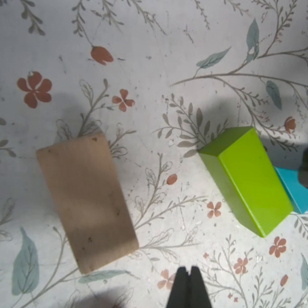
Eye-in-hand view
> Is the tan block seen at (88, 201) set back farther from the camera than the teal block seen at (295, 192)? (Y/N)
N
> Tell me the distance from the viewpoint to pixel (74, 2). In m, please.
0.126 m
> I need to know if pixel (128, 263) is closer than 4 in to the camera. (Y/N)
N
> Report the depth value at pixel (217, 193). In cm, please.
15.0 cm
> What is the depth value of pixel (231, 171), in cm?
11.9 cm
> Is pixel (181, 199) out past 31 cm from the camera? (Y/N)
N
